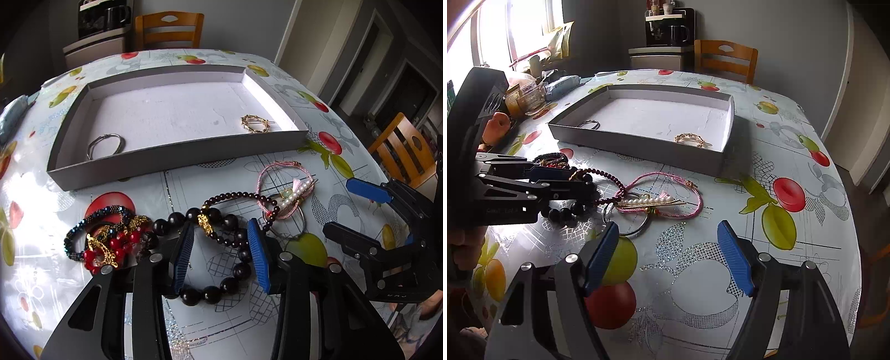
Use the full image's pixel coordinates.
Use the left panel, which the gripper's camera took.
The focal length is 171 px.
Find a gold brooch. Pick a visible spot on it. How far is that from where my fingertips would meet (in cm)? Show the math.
Where the fingertips would meet: at (221, 227), depth: about 13.1 cm
Gold brooch: at (254, 124), depth: about 22.3 cm
Ahead = object depth - fingertip depth = 22.3 - 13.1 = 9.2 cm
Right of the fingertips: about 4.7 cm
Down from the fingertips: about -11.6 cm
Total distance = sqrt(ahead^2 + right^2 + down^2) = sqrt(9.2^2 + 4.7^2 + (-11.6)^2) = 15.5 cm
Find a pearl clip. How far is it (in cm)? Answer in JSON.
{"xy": [296, 194], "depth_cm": 15.9}
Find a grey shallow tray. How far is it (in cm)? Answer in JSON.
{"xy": [177, 163], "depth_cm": 15.9}
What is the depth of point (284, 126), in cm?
22.9
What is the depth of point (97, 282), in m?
0.053
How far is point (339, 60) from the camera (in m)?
1.348
